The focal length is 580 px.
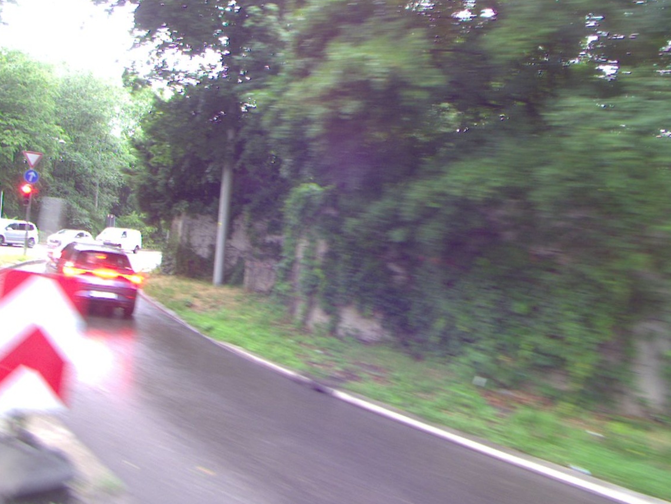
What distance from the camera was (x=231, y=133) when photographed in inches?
813

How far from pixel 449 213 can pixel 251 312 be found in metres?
8.48

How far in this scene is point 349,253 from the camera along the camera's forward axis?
1196 centimetres

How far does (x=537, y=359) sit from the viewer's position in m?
8.22

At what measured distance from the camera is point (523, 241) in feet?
27.9

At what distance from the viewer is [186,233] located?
23.3 metres

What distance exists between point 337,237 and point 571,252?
16.8 feet

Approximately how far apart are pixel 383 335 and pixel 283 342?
2.13m

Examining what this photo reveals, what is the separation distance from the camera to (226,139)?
65.4 ft

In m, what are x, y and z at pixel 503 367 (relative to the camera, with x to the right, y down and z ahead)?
(2.46, 1.63, 8.50)

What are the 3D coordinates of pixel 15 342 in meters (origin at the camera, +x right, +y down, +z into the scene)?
(-4.48, 1.22, 8.02)

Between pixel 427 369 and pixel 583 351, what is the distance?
253 centimetres

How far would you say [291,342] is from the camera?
11.3 meters

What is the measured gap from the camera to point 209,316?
14.3m

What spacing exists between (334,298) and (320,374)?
354cm

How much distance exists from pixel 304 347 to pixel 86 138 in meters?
61.0

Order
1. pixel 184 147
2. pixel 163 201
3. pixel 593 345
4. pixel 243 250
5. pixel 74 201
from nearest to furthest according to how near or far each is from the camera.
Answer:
pixel 593 345 → pixel 184 147 → pixel 243 250 → pixel 163 201 → pixel 74 201

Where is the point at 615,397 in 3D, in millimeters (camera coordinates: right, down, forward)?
(3825, 1911, 7948)

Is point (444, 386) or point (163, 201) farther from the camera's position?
point (163, 201)

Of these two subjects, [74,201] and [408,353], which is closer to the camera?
[408,353]

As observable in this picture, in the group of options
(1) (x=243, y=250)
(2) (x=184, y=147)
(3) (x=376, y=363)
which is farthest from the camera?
(1) (x=243, y=250)

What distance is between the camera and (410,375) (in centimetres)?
875

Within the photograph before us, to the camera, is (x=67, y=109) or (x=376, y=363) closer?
(x=376, y=363)
